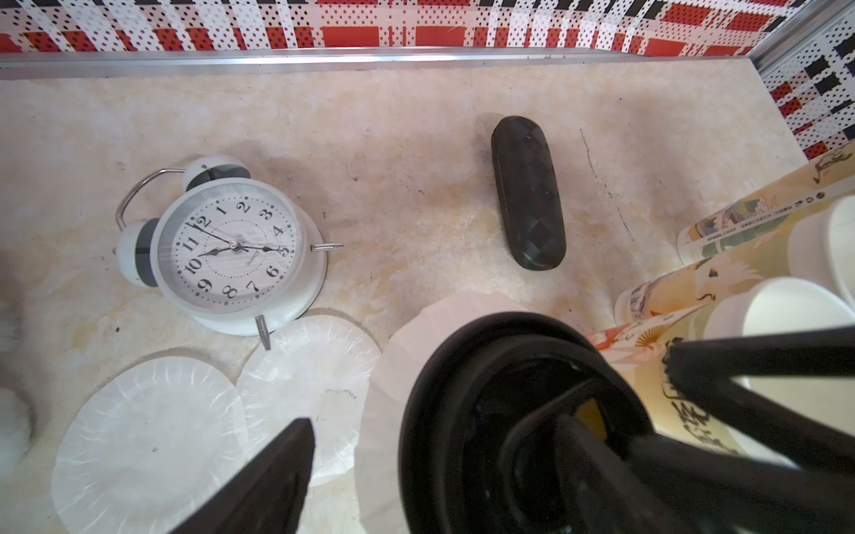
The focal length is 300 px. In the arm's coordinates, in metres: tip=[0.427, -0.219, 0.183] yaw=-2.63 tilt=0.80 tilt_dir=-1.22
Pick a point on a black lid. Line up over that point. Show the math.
Black lid: at (444, 379)
Going straight down, the gripper lands at: (432, 433)
Gap right in the image ≈ 0.004 m
Gap up in the image ≈ 0.015 m
Image right, in the arm's axes = (cos(yaw), sin(yaw)) = (cos(-2.63), sin(-2.63)) = (-0.872, -0.490)
Image up, in the arm's axes = (-sin(yaw), cos(yaw)) = (0.490, -0.872)
Move = gap right × image right + gap up × image up = 0.004 × (-0.872, -0.490) + 0.015 × (0.490, -0.872) = (0.004, -0.015) m
Goal = tip + move = (0.427, -0.219) + (0.004, -0.015) = (0.431, -0.234) m
Length of the move = √(0.004² + (-0.015)²) = 0.016 m
Already lined up (within 0.02 m)? 0.016 < 0.02, so yes
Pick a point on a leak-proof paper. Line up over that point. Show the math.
Leak-proof paper: at (430, 333)
Going straight down, the gripper lands at: (432, 433)
Gap right in the image ≈ 0.000 m
Gap up in the image ≈ 0.029 m
Image right, in the arm's axes = (cos(yaw), sin(yaw)) = (cos(-2.63), sin(-2.63)) = (-0.872, -0.490)
Image up, in the arm's axes = (-sin(yaw), cos(yaw)) = (0.490, -0.872)
Move = gap right × image right + gap up × image up = 0.000 × (-0.872, -0.490) + 0.029 × (0.490, -0.872) = (0.014, -0.025) m
Goal = tip + move = (0.427, -0.219) + (0.014, -0.025) = (0.441, -0.244) m
Length of the move = √(0.014² + (-0.025)²) = 0.029 m
Already lined up (within 0.02 m)? 0.029 ≥ 0.02, so no
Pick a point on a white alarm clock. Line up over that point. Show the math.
White alarm clock: at (230, 250)
Going straight down, the gripper lands at: (432, 433)
Gap right in the image ≈ -0.132 m
Gap up in the image ≈ 0.098 m
Image right, in the arm's axes = (cos(yaw), sin(yaw)) = (cos(-2.63), sin(-2.63)) = (-0.872, -0.490)
Image up, in the arm's axes = (-sin(yaw), cos(yaw)) = (0.490, -0.872)
Move = gap right × image right + gap up × image up = -0.132 × (-0.872, -0.490) + 0.098 × (0.490, -0.872) = (0.163, -0.021) m
Goal = tip + move = (0.427, -0.219) + (0.163, -0.021) = (0.590, -0.240) m
Length of the move = √(0.163² + (-0.021)²) = 0.164 m
Already lined up (within 0.02 m)? 0.164 ≥ 0.02, so no
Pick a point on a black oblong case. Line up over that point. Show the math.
Black oblong case: at (527, 194)
Going straight down, the gripper lands at: (432, 433)
Gap right in the image ≈ 0.118 m
Gap up in the image ≈ 0.171 m
Image right, in the arm's axes = (cos(yaw), sin(yaw)) = (cos(-2.63), sin(-2.63)) = (-0.872, -0.490)
Image up, in the arm's axes = (-sin(yaw), cos(yaw)) = (0.490, -0.872)
Move = gap right × image right + gap up × image up = 0.118 × (-0.872, -0.490) + 0.171 × (0.490, -0.872) = (-0.019, -0.207) m
Goal = tip + move = (0.427, -0.219) + (-0.019, -0.207) = (0.408, -0.426) m
Length of the move = √((-0.019)² + (-0.207)²) = 0.208 m
Already lined up (within 0.02 m)? 0.208 ≥ 0.02, so no
